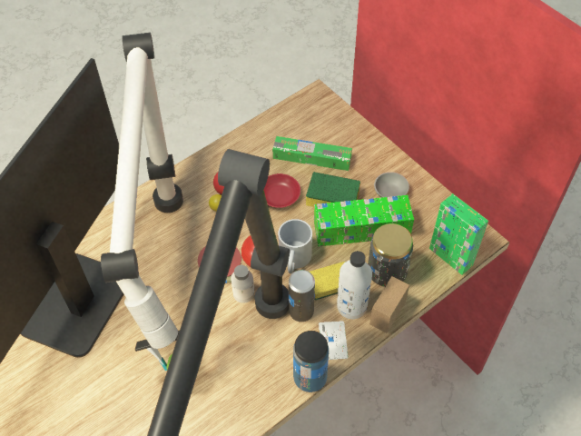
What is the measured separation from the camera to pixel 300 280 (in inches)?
61.17

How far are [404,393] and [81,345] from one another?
1.26 meters

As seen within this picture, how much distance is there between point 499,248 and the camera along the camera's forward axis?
68.99 inches

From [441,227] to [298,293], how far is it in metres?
0.35

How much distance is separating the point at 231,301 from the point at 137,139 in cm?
42.6

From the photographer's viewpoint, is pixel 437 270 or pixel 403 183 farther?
pixel 403 183

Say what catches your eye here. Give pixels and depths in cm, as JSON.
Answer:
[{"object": "sponge", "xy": [330, 189], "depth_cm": 180.2}, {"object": "mug", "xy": [296, 237], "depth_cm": 175.0}]

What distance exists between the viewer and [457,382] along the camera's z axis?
8.357 ft

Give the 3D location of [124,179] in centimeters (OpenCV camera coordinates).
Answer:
(-30.2, -7.0, 141.4)

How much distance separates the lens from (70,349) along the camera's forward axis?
160.7 cm

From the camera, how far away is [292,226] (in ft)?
5.62

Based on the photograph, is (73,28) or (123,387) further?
(73,28)

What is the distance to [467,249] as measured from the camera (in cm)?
163.3

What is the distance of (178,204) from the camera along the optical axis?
5.919ft

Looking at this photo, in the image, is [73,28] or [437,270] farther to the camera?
[73,28]

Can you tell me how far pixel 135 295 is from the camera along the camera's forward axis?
4.522 ft

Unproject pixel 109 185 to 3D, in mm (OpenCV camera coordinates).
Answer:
(-383, -68, 1645)

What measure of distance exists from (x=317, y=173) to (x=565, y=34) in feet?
2.05
